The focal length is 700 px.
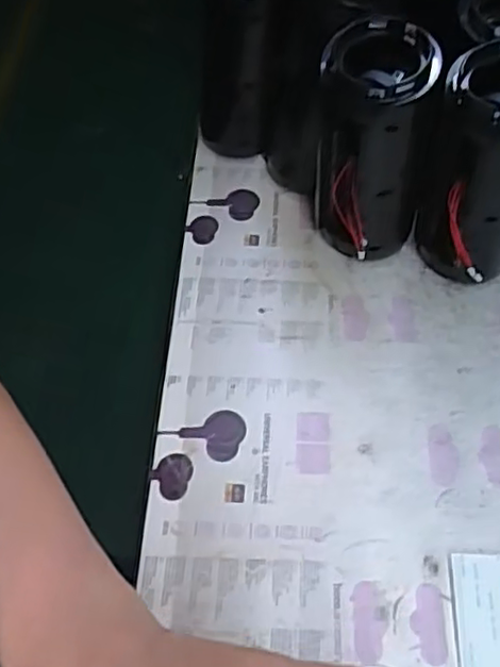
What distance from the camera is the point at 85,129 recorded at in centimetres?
128.6

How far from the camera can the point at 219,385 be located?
0.410m

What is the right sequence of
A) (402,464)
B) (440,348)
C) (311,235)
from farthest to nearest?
(311,235)
(440,348)
(402,464)

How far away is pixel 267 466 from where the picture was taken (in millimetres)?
382

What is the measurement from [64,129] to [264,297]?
1105mm

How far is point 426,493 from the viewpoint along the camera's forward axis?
372 millimetres

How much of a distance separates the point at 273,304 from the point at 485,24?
20.5 cm

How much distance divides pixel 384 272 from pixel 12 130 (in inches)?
46.59

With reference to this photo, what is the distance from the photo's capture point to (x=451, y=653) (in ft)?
1.076

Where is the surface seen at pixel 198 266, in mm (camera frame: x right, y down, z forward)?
(-34, -45, 464)

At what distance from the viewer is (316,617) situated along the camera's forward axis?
0.338 metres

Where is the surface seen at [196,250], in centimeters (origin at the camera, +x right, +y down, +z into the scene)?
(-3.6, -5.6, 47.2)

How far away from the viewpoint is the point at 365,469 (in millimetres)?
381

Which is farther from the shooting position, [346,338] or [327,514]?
[346,338]

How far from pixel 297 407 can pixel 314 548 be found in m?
0.081

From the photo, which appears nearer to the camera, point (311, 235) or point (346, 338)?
point (346, 338)

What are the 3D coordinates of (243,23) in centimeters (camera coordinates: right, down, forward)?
(-0.4, -18.4, 41.1)

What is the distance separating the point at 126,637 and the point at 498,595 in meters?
0.181

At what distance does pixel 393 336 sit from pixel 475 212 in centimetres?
9.3

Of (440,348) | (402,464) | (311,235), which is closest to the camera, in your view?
(402,464)

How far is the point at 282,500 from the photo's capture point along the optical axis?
0.371m

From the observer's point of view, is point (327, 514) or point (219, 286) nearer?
point (327, 514)

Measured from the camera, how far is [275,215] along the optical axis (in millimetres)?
482
